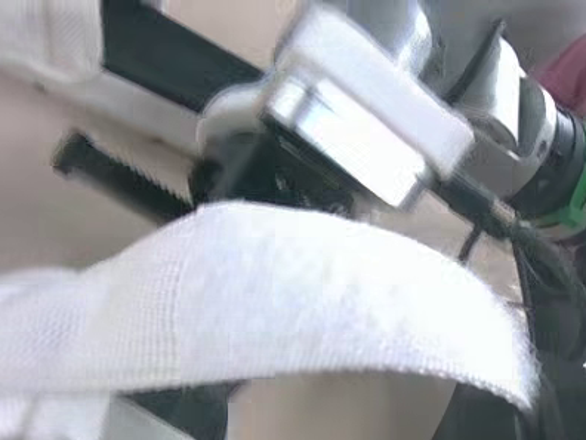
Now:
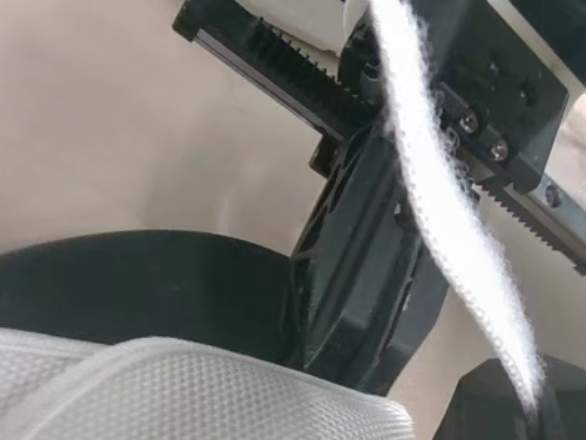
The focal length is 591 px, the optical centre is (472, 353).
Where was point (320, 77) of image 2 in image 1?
[177, 203]
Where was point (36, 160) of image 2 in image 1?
out of view
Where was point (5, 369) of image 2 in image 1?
out of view
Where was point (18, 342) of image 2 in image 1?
out of view
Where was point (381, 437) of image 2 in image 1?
out of view
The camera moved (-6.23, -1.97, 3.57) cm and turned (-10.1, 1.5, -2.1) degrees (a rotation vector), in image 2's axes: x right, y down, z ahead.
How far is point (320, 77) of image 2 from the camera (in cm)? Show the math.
In image 1: (177, 203)
Lens distortion: small
With the camera's turn undone = (177, 203) rotated by (10.1, -1.5, 2.1) degrees = (145, 70)
Disparity in x = 145 - 320 = -175 px
Pixels from centre = 145 - 472 = -327 px
Depth = (focal length * move right - pixels from centre * move ahead) / disparity = (591 * (-6.23) - (-327) * 3.57) / (-175) = (-3681.93 - (-1167.39)) / (-175) = -2514.54 / (-175) = 14.4 cm
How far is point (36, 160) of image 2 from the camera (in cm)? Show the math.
In image 1: out of view, so can't triangulate
Estimated depth: about 16.4 cm
